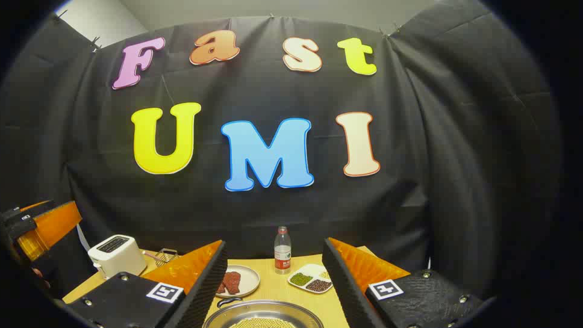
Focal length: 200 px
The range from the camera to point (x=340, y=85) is 76 cm.
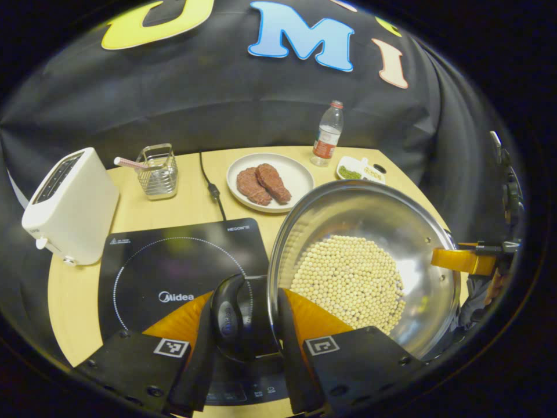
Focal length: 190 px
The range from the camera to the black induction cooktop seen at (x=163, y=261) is 22 cm.
